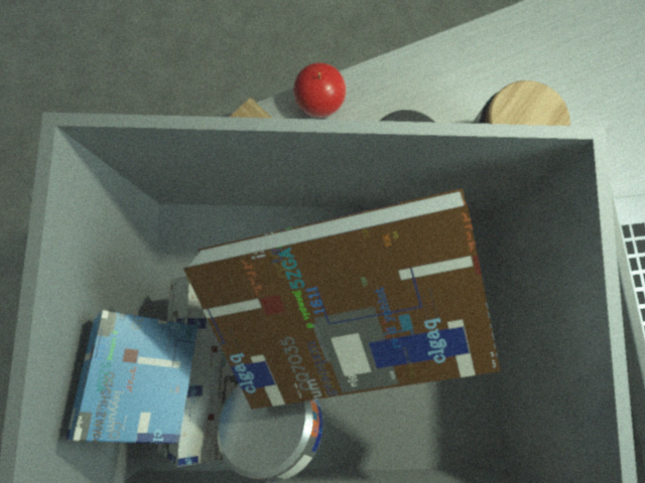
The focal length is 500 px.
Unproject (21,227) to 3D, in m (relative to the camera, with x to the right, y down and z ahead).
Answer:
(-0.788, -0.036, 1.346)

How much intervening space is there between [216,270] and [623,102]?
541mm

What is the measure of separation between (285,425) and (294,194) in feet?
0.749

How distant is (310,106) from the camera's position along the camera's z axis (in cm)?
54.7

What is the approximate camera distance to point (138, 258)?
20.00 inches

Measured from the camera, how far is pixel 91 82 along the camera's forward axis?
141.9cm

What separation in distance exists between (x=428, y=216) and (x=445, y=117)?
12.78 inches

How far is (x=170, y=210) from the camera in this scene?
0.565m

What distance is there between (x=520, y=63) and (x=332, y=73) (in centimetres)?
24.3

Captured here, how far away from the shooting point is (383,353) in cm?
35.4

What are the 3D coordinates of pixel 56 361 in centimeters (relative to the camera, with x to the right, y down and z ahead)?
(-18.7, 8.5, 36.0)

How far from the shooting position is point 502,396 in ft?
1.726

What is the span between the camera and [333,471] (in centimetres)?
50.8

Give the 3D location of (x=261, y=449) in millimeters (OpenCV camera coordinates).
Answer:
(-48, 165, 395)

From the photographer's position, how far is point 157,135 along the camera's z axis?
0.366 m

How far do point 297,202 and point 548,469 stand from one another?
35.1 cm

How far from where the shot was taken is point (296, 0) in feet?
4.796

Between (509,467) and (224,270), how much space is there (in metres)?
0.374
